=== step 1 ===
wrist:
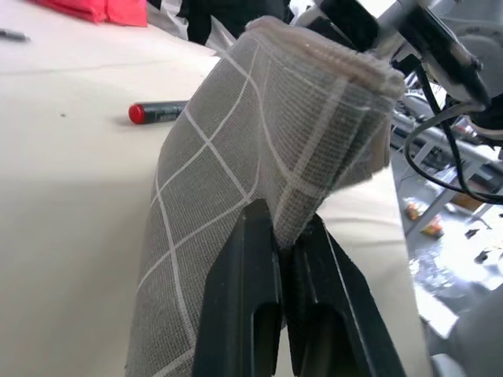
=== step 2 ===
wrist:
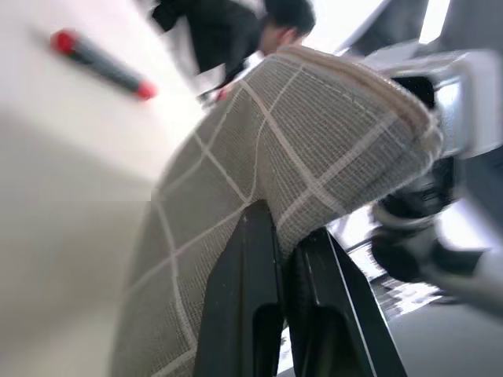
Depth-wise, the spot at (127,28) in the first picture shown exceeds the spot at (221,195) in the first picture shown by 45.3 cm.
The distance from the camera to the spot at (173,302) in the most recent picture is 9.6 cm.
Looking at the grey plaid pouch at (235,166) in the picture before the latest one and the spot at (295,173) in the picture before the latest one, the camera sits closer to the spot at (295,173) in the picture before the latest one.
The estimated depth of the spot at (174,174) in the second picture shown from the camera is 16.4 cm.
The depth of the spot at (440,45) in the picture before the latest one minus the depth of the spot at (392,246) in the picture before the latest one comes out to -16.7 cm.
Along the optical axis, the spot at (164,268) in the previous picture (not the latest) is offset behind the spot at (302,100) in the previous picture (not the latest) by 4.3 cm.
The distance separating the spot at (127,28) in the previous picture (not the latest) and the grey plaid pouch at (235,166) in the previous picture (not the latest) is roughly 58.0 cm.
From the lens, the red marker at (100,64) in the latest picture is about 26.5 cm away.
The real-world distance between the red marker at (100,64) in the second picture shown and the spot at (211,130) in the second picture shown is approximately 17.7 cm.
